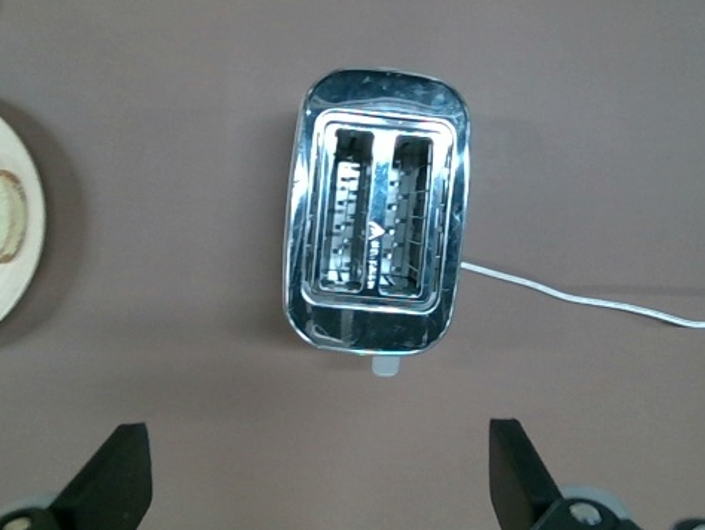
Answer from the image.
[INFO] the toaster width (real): 15.4 cm.
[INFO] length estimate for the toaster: 24.3 cm.
